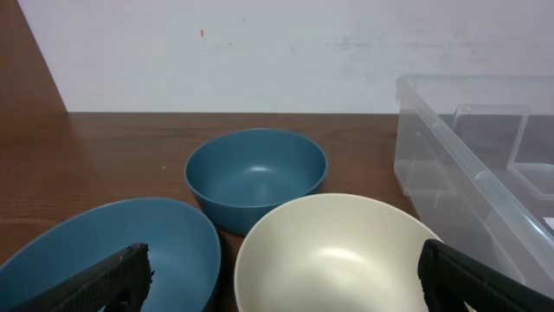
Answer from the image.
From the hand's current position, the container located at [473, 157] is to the right.
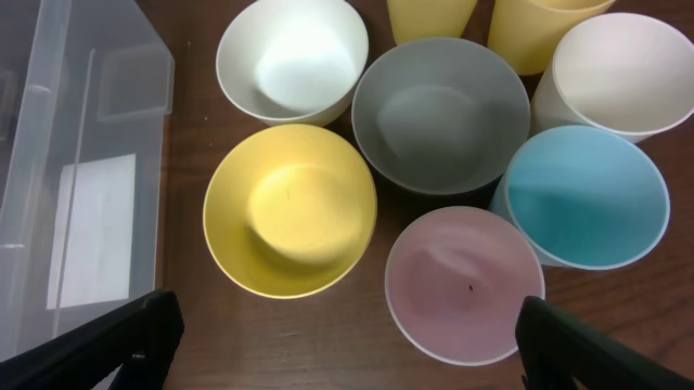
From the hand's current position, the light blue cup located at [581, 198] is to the right.
